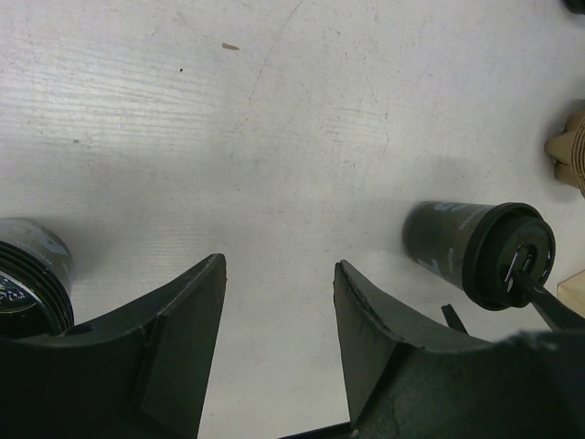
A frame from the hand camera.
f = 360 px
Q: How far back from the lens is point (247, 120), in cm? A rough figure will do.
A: about 28 cm
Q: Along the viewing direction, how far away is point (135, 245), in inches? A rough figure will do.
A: about 10 in
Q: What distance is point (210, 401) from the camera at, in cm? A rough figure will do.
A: about 31 cm
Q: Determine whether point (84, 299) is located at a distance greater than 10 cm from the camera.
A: yes
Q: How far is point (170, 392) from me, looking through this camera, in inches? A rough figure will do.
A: about 3 in
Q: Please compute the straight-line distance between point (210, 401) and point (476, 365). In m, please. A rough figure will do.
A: about 0.32 m
